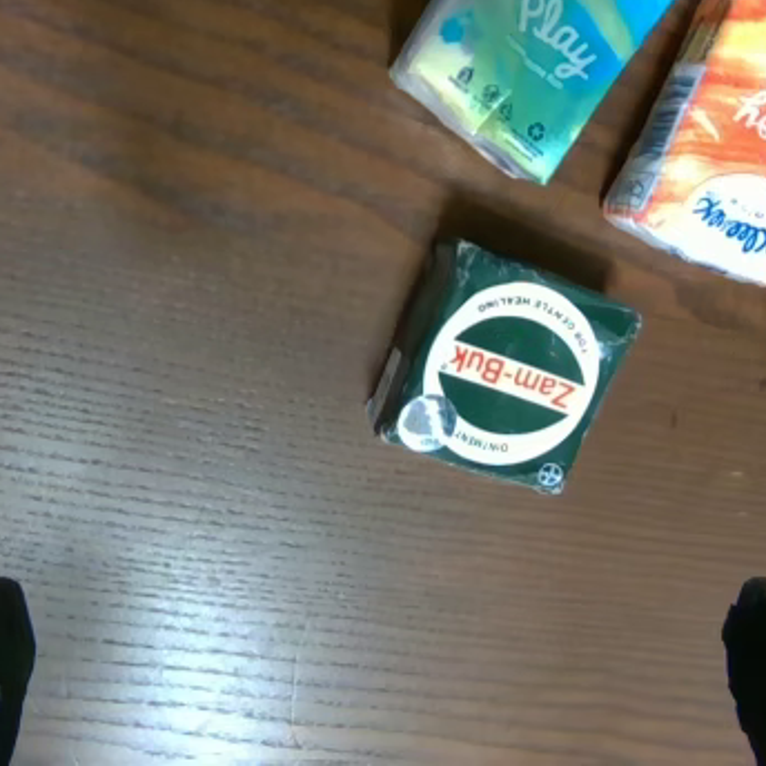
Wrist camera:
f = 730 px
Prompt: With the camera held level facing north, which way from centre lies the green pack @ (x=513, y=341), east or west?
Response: east

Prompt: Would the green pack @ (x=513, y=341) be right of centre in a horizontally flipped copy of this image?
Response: no

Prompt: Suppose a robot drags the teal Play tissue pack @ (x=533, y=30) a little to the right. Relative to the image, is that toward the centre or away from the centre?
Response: away from the centre

